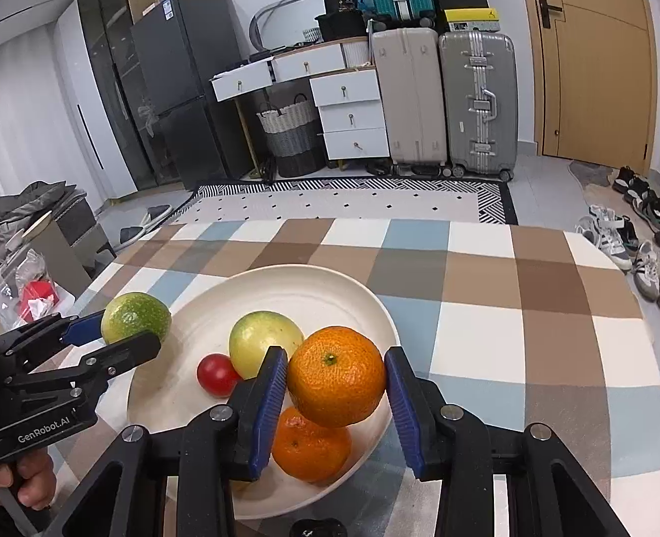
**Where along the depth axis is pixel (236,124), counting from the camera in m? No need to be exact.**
Close to 1.8 m.

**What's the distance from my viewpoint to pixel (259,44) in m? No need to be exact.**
Approximately 1.7 m.

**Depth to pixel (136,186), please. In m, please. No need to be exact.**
It's 2.5 m away.

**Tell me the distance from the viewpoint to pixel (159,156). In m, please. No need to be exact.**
Around 2.2 m.

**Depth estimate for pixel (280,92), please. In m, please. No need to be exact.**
I'd say 1.9 m.

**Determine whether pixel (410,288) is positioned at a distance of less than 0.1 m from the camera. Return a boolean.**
false

